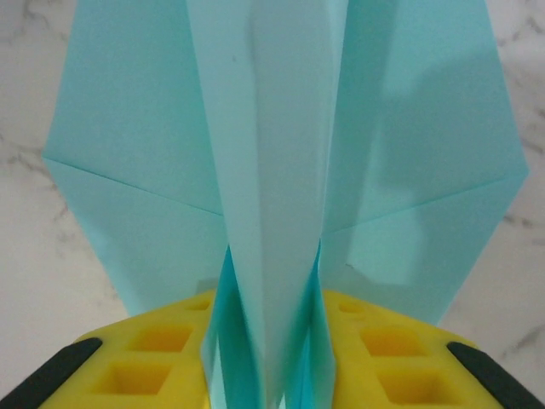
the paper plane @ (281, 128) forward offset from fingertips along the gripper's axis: 0.8 cm
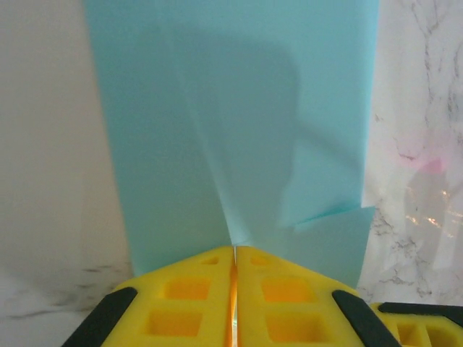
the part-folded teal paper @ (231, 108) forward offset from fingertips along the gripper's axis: 1.3 cm
